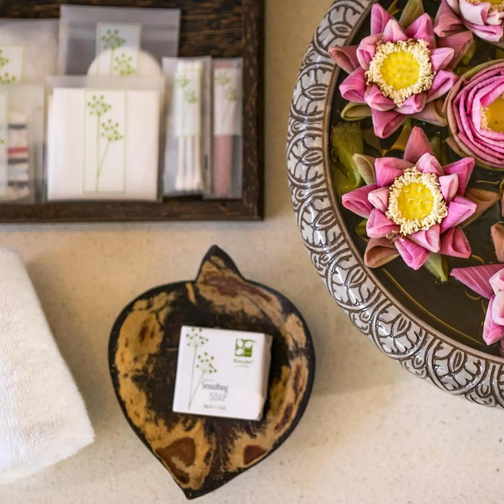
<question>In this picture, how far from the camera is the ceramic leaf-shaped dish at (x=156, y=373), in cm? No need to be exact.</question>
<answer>around 43 centimetres</answer>
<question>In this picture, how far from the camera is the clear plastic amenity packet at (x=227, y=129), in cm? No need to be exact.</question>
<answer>around 45 centimetres</answer>
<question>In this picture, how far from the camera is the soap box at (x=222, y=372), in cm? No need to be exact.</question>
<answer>around 42 centimetres</answer>
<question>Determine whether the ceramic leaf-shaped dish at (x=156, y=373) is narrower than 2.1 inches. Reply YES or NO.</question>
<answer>NO</answer>
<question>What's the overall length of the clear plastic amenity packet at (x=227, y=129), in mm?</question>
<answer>around 87 millimetres</answer>
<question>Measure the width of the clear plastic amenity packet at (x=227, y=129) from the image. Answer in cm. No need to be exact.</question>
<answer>around 2 centimetres</answer>
